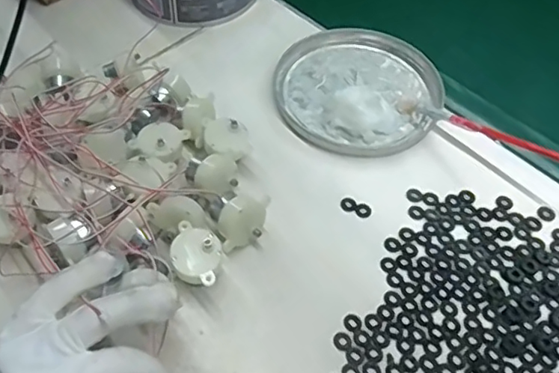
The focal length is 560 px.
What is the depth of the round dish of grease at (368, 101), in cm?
45.3
